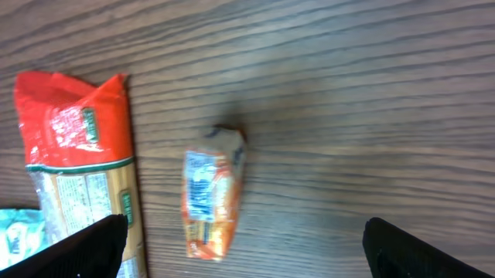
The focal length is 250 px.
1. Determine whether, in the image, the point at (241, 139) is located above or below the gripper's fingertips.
Above
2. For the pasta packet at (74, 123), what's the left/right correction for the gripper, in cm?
left 11.6
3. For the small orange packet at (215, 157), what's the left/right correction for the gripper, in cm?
left 1.7
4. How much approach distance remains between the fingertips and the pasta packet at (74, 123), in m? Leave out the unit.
0.085
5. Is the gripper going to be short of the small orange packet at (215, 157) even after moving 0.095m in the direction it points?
No
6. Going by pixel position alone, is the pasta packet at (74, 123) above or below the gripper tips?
Above
